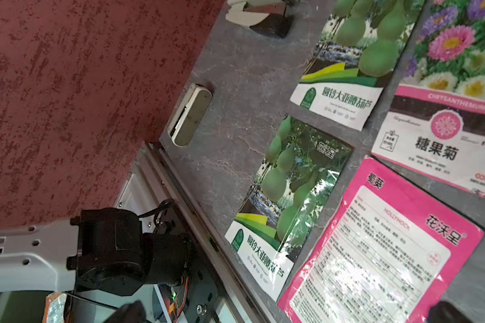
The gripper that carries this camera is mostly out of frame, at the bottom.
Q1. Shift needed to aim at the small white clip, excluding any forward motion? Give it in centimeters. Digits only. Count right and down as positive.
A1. (-3.1, -6.6)

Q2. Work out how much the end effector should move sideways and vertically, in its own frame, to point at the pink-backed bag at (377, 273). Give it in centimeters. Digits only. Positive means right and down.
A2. (8.4, 11.9)

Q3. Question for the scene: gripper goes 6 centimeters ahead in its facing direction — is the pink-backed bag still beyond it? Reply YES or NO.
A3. YES

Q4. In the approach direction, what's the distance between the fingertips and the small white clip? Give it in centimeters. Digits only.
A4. 43.1

